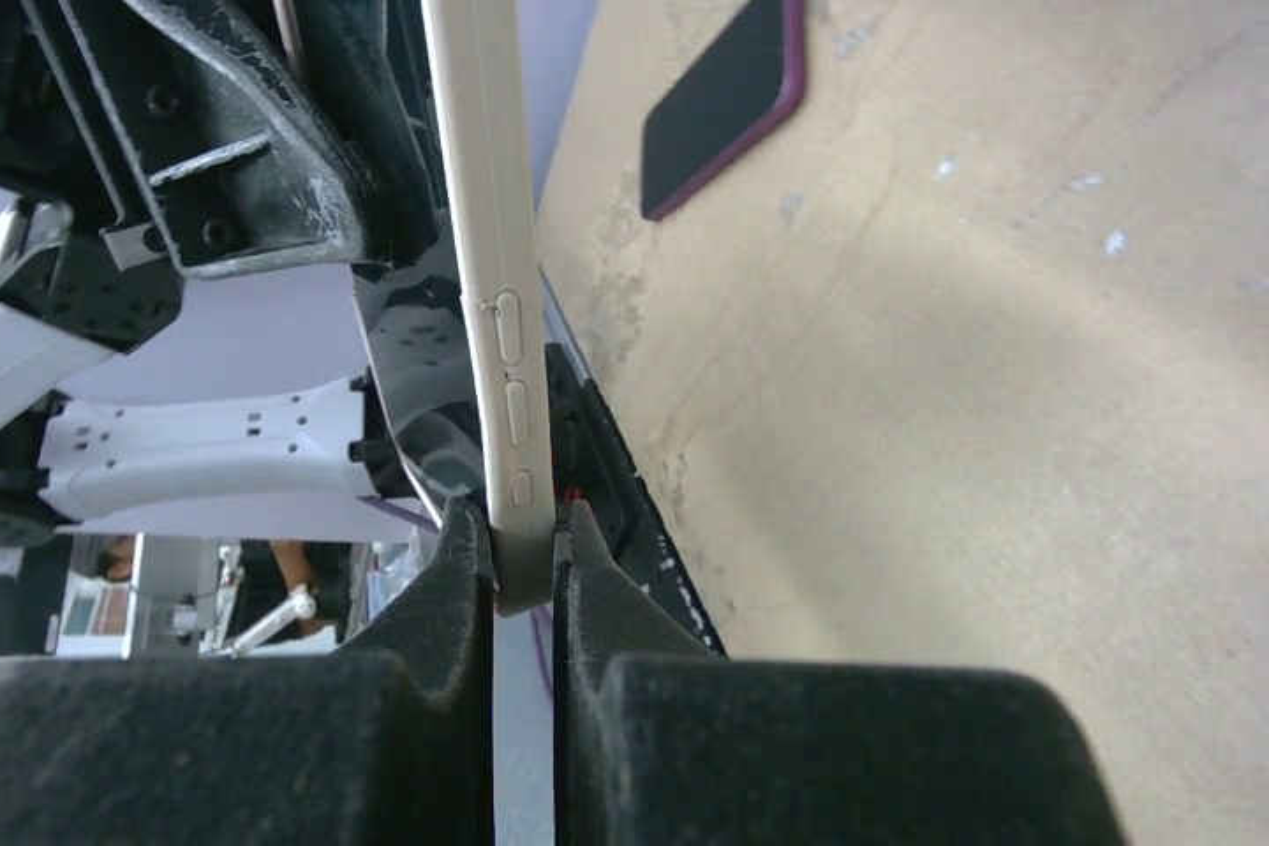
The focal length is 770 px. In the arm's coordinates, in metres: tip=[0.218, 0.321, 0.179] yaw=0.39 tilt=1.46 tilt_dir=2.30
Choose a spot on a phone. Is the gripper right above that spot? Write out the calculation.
Phone: at (737, 92)
Spot straight below the gripper: (1117, 557)
Offset right in the image ≈ -0.113 m
Offset up in the image ≈ 0.244 m
Image right, in the arm's axes = (cos(yaw), sin(yaw)) = (cos(0.39), sin(0.39)) = (0.925, 0.380)
Image up, in the arm's axes = (-sin(yaw), cos(yaw)) = (-0.380, 0.925)
Move = offset right * image right + offset up * image up = -0.113 * (0.925, 0.380) + 0.244 * (-0.380, 0.925) = (-0.197, 0.183) m
New position = tip + move = (0.218, 0.321) + (-0.197, 0.183) = (0.021, 0.504) m
Length of the move = sqrt((-0.197)^2 + 0.183^2) = 0.269 m
Lined up (within 0.02 m)? 0.269 >= 0.02, so no
